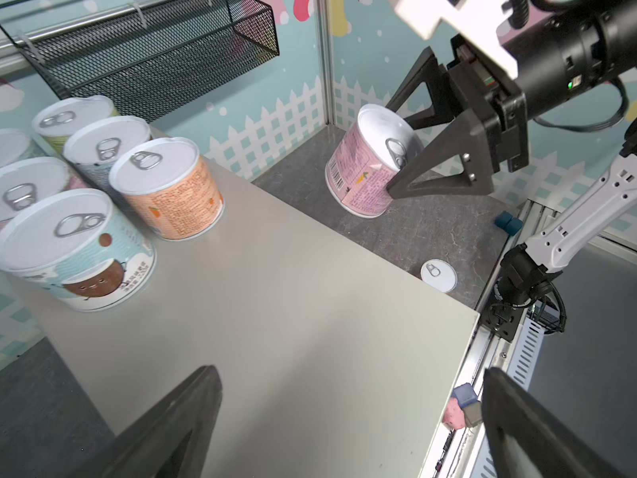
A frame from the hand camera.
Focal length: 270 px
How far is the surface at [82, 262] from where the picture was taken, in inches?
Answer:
~8.5in
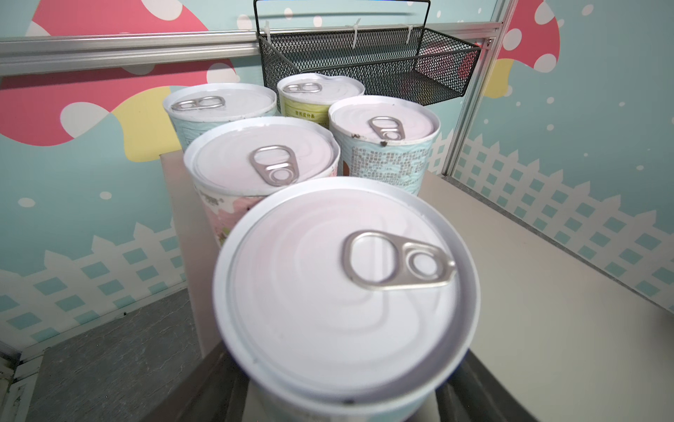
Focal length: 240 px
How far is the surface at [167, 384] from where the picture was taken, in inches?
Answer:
~15.2in
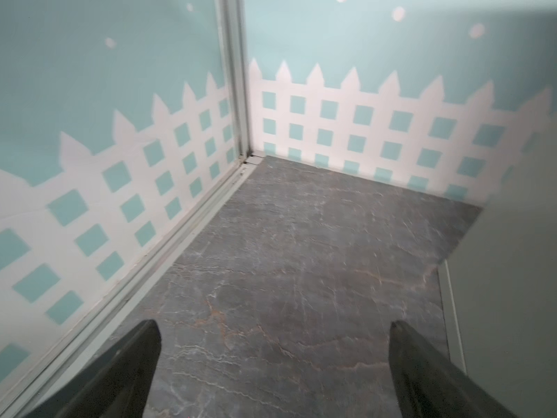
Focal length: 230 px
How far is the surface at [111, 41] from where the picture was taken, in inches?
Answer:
~9.4in
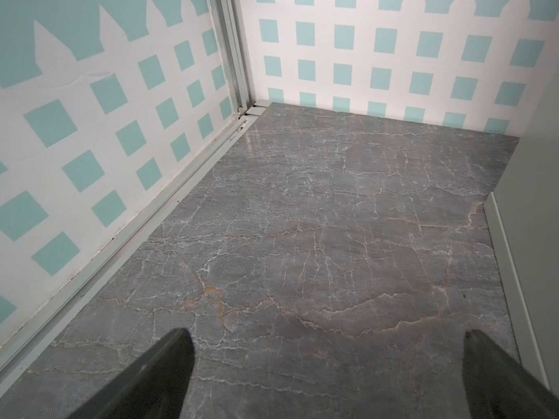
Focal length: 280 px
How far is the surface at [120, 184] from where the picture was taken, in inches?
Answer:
~13.9in
